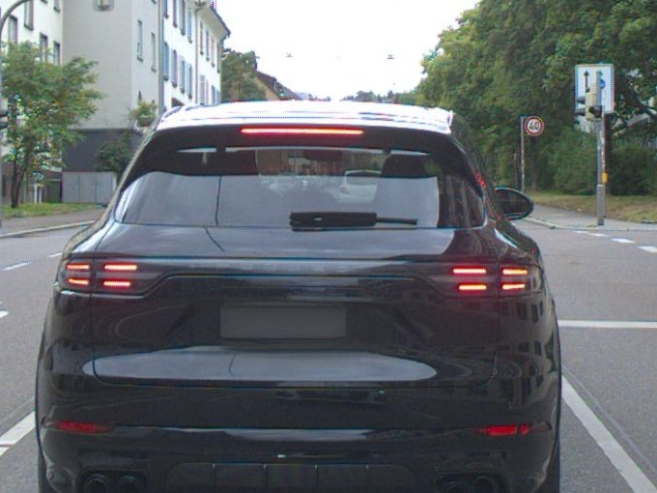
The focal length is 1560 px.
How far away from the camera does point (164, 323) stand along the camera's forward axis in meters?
5.34

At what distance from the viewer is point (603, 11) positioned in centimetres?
4346

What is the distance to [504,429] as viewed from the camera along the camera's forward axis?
532cm

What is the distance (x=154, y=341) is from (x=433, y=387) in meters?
0.95

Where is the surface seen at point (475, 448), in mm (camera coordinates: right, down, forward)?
(495, 639, 5240)

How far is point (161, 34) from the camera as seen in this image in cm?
7693

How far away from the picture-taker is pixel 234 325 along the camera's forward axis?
499 centimetres

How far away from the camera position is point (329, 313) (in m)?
5.28

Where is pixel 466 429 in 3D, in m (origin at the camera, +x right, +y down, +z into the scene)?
(0.47, 0.59, 5.30)

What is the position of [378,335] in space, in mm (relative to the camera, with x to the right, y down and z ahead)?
(170, 287, 5293)

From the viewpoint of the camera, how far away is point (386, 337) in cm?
526

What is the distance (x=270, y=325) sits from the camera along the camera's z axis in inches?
212

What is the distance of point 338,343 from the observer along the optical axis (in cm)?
534
